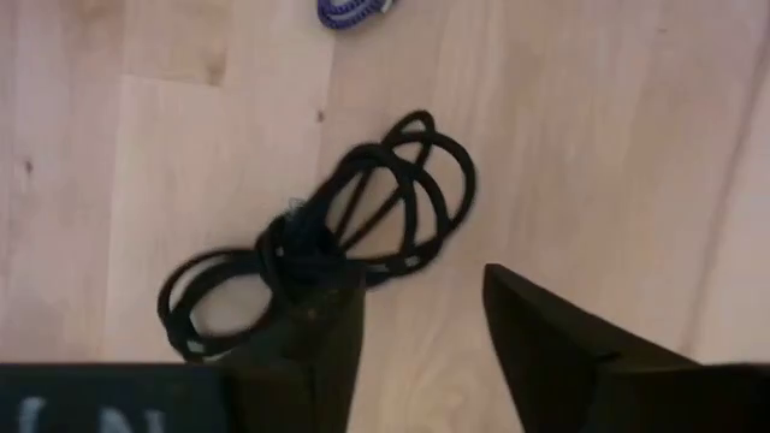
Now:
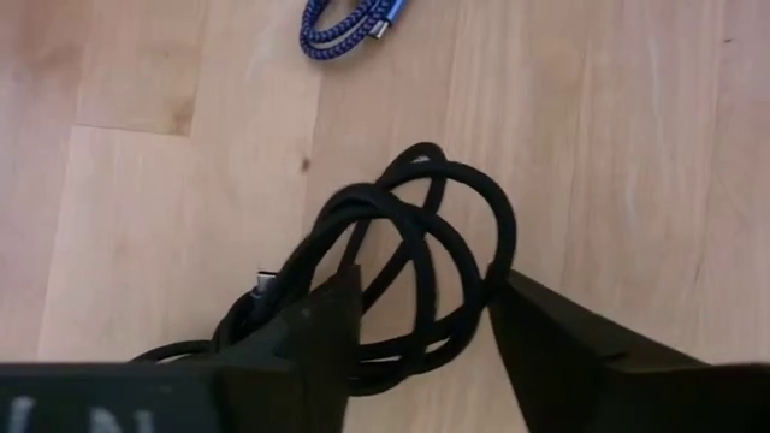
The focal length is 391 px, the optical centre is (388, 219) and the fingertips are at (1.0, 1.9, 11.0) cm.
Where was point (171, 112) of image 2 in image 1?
[206, 65]
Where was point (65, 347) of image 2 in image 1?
[129, 254]
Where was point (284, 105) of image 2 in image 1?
[303, 64]
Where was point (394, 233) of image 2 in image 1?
[392, 178]
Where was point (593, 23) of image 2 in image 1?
[559, 10]
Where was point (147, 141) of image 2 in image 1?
[186, 90]
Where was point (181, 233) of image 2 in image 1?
[219, 166]
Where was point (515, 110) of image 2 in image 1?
[490, 79]
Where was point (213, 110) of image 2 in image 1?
[243, 65]
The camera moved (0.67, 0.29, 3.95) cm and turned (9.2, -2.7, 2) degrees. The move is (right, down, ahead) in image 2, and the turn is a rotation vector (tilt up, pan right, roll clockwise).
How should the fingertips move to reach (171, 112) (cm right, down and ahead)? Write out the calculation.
In image 1: (206, 65)
Lens distortion: small
Without the rotation = (206, 65) rotated by (-9.2, 2.7, -2) degrees = (232, 142)
Disparity in x = 232 - 171 = 61 px
Pixels from centre = 232 - 388 = -156 px
Depth = (focal length · move right - pixels from centre · move ahead) / disparity = (391 · 0.67 - (-156) · 3.95) / 61 = (261.97 - (-616.2)) / 61 = 878.17 / 61 = 14.4 cm
Right of the camera = (x - centre x) · depth / focal length = (171 - 388) · 14.4 / 391 = -8.0 cm
Down from the camera = (y - centre y) · depth / focal length = (112 - 219) · 14.4 / 391 = -3.9 cm
Offset = (right, down, depth) - fingertips = (-8.0, -3.9, 14.4) - (1.0, 1.9, 11.0) = (-9.0, -5.8, 3.4) cm
If I closed now, would that point be between the fingertips? no
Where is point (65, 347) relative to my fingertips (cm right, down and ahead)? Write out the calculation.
In image 1: (129, 254)
Lens distortion: small
Without the rotation = (129, 254) rotated by (-9.2, 2.7, -2) degrees = (150, 326)
Disparity in x = 150 - 65 = 85 px
Pixels from centre = 150 - 388 = -238 px
Depth = (focal length · move right - pixels from centre · move ahead) / disparity = (391 · 0.67 - (-238) · 3.95) / 85 = (261.97 - (-940.1)) / 85 = 1202.07 / 85 = 14.1 cm
Right of the camera ≈ -11.8 cm
Down from the camera ≈ 4.7 cm
Offset = (right, down, depth) - fingertips = (-11.8, 4.7, 14.1) - (1.0, 1.9, 11.0) = (-12.8, 2.8, 3.1) cm
If I closed now, would that point be between the fingertips? no
